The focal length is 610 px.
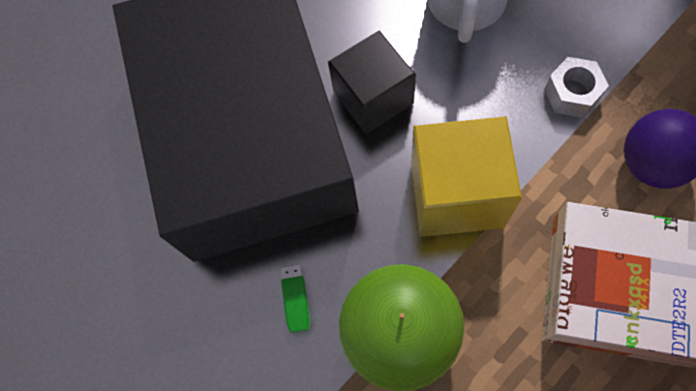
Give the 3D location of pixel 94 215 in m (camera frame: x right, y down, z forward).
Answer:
(-0.192, 0.015, 0.472)

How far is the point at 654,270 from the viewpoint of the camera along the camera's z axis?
0.387 m

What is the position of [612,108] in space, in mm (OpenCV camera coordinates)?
(207, -68, 470)

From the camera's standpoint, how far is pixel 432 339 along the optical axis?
1.158 ft

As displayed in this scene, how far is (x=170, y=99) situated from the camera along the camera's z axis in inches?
16.58

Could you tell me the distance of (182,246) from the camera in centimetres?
41.6

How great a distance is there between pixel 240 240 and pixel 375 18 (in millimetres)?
219

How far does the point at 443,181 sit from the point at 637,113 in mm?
191

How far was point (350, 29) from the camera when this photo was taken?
1.682 ft

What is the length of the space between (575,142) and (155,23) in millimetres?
322

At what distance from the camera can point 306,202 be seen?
40.8 centimetres

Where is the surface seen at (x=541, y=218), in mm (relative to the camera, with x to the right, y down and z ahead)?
(143, 17, 444)

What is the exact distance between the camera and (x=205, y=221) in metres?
0.389

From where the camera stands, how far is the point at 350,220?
45.5cm

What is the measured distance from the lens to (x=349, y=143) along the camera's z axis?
47.7 cm
